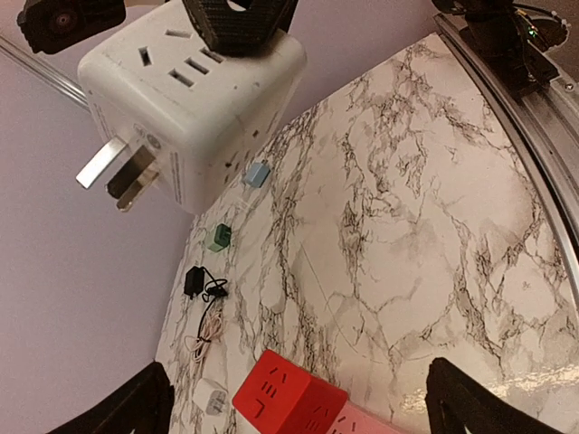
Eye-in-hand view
> With only the camera's flash lighting them and equally reflective surfaces, which should I tell someone will look dimmer, the white square socket adapter at (190, 112) or the red cube socket at (282, 400)?
the red cube socket
> If you convert top-origin pixel y to y-up coordinates using y' = height - y, which has the larger y', the white square socket adapter at (190, 112) or the red cube socket at (282, 400)?
the white square socket adapter
> Suppose I rotate this shot 90° clockwise to make it portrait. Will the pink power strip at (353, 420) sit higher or lower in the frame than the white square socket adapter at (190, 112)?
lower
> If a second camera were placed far out along the first camera's view direction, facing back at it, which object would it see as more distant, the white square socket adapter at (190, 112) or the pink power strip at (353, 420)?
the white square socket adapter
> With x counting up from the image's left edge, would assigning the white square socket adapter at (190, 112)'s x to the red cube socket at (282, 400) by mistake give an x that is too large or too small?
too small
